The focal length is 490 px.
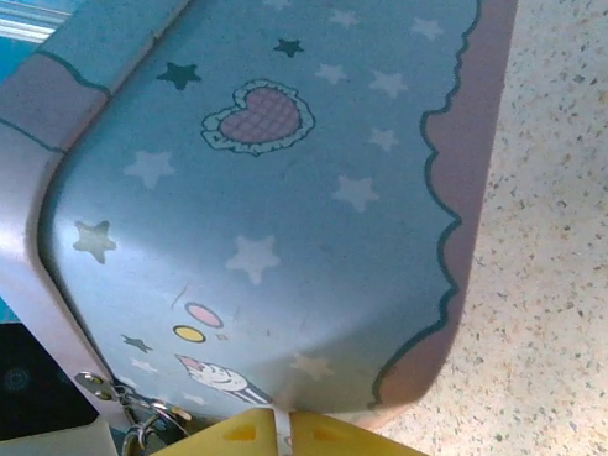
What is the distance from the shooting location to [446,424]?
0.258 meters

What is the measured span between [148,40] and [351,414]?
0.072 m

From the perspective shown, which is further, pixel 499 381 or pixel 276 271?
pixel 499 381

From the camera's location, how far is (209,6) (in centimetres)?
8.5

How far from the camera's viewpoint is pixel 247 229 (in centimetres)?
6.9

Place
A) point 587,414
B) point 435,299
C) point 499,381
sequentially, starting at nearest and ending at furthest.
1. point 435,299
2. point 587,414
3. point 499,381

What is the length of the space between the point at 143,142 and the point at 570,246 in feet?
0.611

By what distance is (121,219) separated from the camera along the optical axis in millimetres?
69

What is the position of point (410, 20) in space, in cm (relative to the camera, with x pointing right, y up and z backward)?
(1.9, 3.7, -8.9)

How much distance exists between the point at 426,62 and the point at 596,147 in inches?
5.73

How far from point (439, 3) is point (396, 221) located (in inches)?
1.86

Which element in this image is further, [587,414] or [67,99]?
[587,414]

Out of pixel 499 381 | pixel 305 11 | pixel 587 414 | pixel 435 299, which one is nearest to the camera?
pixel 435 299

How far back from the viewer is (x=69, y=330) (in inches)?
3.65

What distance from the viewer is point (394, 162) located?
0.075 metres

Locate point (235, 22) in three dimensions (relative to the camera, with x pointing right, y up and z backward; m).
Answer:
(-0.012, 0.035, -0.085)

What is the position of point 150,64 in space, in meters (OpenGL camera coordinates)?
(-0.025, 0.026, -0.078)

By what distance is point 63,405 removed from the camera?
0.172 meters

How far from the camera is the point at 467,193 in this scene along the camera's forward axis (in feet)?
0.241

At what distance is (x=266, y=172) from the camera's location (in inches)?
2.83

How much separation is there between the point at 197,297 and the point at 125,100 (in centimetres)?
3.3

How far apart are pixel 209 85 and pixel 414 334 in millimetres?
49

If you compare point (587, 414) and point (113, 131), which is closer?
point (113, 131)
